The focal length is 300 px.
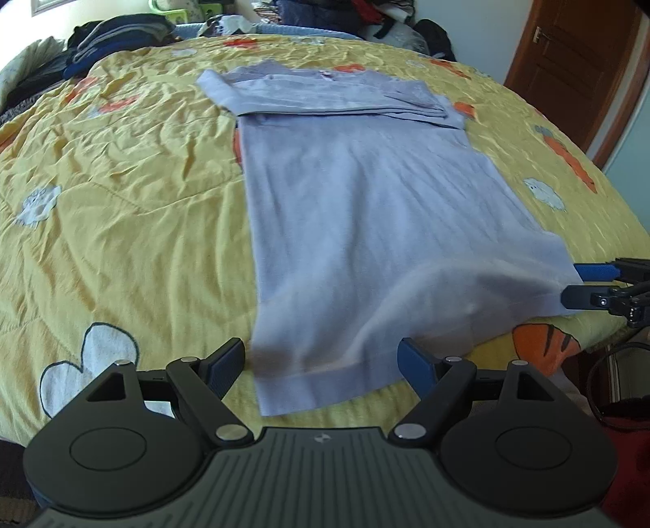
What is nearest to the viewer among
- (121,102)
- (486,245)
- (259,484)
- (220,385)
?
(259,484)

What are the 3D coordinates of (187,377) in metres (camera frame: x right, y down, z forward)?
(-0.042, 0.033, 0.084)

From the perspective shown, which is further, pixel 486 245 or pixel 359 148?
pixel 359 148

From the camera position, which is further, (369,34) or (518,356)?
(369,34)

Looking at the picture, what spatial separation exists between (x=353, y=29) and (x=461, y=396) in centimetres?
183.0

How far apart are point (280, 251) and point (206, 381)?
11.3cm

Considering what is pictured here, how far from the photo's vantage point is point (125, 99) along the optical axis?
0.332 metres

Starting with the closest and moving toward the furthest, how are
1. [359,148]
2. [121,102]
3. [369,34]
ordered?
[359,148] < [121,102] < [369,34]

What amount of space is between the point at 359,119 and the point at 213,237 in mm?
237

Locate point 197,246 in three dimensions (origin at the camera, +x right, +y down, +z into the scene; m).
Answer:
(-0.084, -0.016, 0.193)

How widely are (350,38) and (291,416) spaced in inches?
38.30

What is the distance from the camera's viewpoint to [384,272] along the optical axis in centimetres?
19.7

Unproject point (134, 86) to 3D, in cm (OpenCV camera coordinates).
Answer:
(-31.1, -30.5, 36.4)

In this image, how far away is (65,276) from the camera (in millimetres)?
159

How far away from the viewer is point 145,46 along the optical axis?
20.06 inches

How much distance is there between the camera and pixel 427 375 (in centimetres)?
10.5

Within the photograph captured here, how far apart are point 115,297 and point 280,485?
6.68 inches

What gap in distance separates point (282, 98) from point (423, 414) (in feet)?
1.192

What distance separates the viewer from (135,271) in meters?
0.173

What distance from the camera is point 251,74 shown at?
1.232 feet

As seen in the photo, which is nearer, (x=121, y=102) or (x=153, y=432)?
(x=153, y=432)

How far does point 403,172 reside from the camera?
0.267 meters

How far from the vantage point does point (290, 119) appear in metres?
0.307
